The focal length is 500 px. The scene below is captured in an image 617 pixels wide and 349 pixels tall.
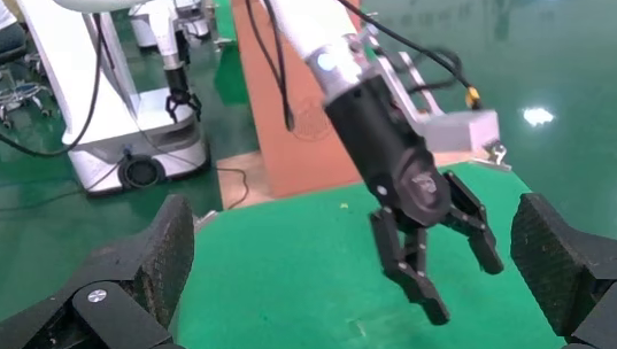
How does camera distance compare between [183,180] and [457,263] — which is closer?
[457,263]

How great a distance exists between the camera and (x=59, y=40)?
1849 mm

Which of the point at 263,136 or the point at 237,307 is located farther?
the point at 263,136

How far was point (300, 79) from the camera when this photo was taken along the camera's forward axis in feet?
5.208

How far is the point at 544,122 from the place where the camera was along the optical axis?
2039 mm

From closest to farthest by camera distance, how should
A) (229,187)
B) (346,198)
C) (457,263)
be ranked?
(457,263)
(346,198)
(229,187)

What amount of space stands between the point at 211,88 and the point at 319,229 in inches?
88.47

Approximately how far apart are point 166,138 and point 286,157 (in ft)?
2.160

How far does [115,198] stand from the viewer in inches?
90.59

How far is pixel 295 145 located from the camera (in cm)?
172.0

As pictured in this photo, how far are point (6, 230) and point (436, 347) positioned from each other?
2167 millimetres

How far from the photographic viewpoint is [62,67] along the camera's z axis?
190.1 cm

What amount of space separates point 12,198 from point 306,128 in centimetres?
159.5

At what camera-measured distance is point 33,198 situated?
238.3 centimetres

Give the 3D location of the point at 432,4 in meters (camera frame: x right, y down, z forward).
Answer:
(0.796, -1.090, 3.199)

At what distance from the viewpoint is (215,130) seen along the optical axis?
2.488m

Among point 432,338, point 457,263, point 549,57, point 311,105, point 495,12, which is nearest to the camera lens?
point 432,338

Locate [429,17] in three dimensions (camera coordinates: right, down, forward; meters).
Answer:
(0.729, -0.944, 3.014)

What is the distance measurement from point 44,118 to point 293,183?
2.077m

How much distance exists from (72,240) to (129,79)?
2.328ft

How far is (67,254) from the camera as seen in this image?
2017 millimetres

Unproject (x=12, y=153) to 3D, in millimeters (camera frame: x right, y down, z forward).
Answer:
(-1615, -115, 2772)

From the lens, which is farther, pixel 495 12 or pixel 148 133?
pixel 495 12
